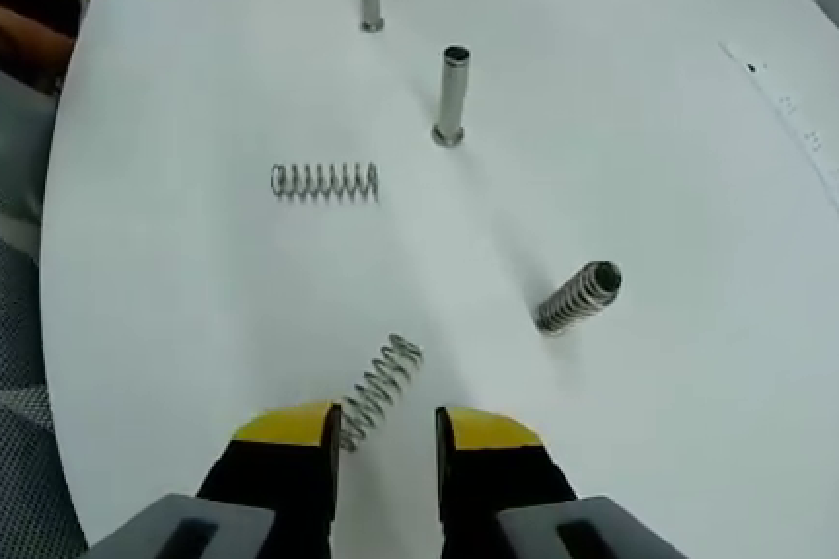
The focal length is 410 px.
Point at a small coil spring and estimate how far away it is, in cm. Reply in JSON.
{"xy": [289, 180], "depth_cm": 20.6}
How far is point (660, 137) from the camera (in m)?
0.209
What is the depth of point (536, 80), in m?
0.230
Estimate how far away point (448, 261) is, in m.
0.183
